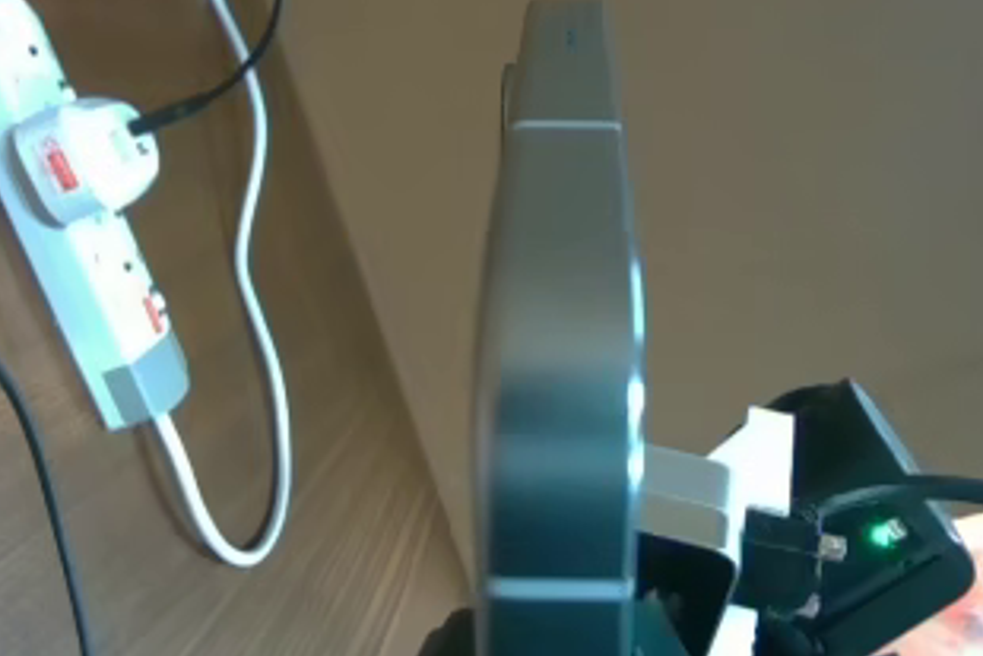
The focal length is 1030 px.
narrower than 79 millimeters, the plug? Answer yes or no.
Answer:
yes
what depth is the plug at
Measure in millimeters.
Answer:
431 millimeters
